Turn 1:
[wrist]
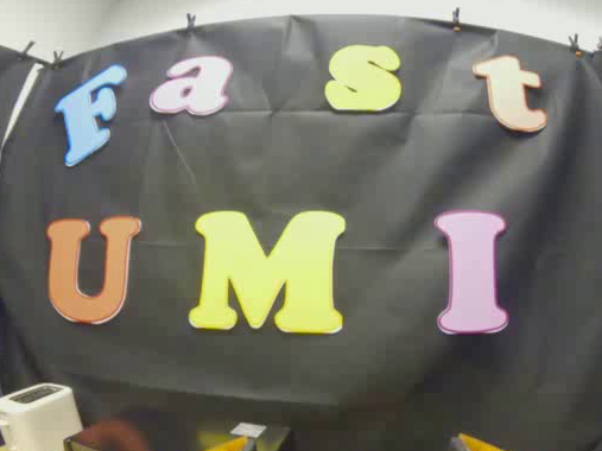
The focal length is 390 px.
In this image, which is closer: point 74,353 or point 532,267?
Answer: point 532,267
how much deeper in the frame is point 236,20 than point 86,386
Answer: 22.0 cm
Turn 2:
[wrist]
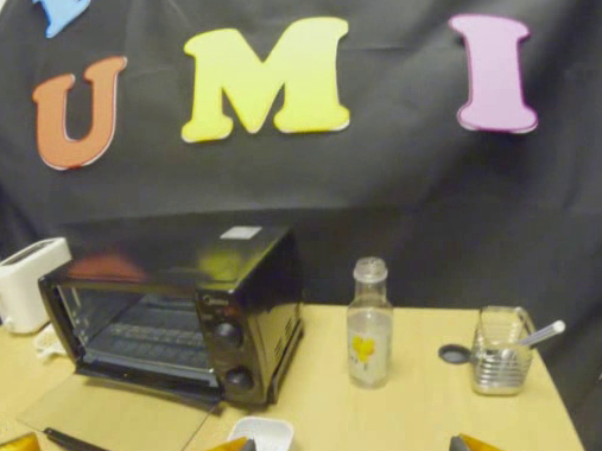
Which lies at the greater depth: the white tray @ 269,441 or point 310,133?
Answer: point 310,133
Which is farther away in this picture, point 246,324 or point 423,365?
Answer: point 423,365
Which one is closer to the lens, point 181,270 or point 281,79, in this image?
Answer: point 181,270
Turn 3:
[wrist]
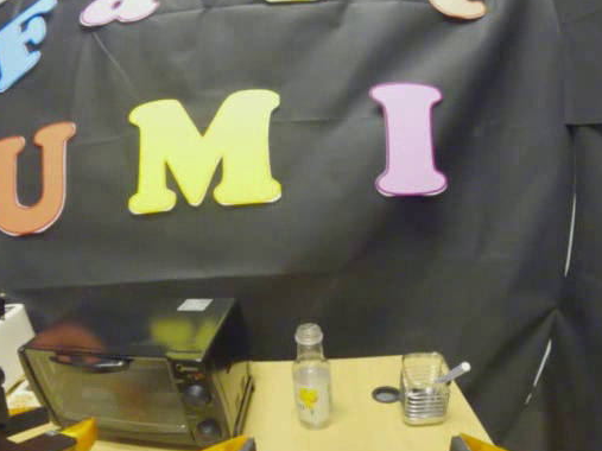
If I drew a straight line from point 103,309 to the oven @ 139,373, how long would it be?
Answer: 26.7 cm
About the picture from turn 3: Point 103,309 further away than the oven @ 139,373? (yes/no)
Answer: yes
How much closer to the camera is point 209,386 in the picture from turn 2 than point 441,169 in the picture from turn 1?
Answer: 37.6 cm
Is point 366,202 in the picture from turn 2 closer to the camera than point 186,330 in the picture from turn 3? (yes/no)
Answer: no
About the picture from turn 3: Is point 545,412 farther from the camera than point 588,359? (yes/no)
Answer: yes
